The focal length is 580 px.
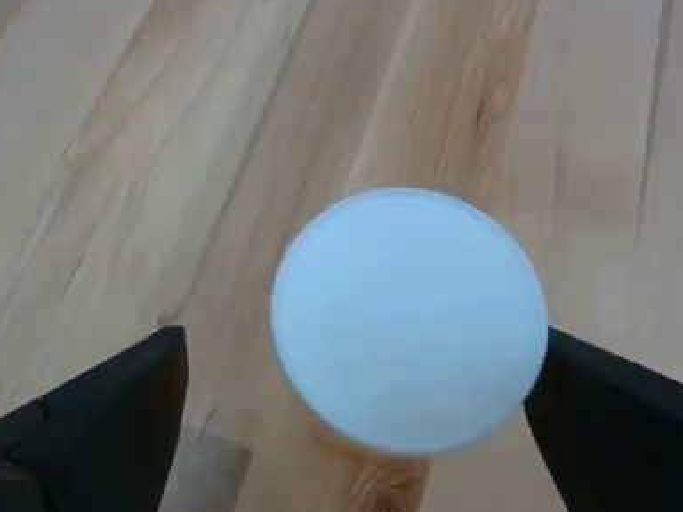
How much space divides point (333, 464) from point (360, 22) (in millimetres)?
147

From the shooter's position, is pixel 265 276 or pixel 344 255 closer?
pixel 344 255

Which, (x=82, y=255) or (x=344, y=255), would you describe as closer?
(x=344, y=255)

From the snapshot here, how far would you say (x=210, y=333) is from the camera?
6.17 inches

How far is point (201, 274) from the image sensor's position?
16.3 cm

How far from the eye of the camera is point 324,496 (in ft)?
0.47

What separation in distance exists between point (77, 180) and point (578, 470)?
153 millimetres

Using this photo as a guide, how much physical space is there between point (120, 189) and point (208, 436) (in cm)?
7.9

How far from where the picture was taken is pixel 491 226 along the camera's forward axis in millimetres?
101

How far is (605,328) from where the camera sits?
0.17 meters

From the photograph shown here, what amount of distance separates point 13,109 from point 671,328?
21.1 centimetres

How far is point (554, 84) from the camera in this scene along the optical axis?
7.82 inches

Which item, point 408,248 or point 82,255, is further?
point 82,255

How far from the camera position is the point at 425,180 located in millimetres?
180

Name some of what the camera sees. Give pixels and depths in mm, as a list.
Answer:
- cap (411, 320): 92 mm

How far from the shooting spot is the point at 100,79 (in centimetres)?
18.6

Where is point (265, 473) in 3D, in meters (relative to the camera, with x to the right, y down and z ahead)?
(-0.019, 0.055, 0.144)

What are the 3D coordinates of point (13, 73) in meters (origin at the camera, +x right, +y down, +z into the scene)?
(-0.111, -0.061, 0.184)
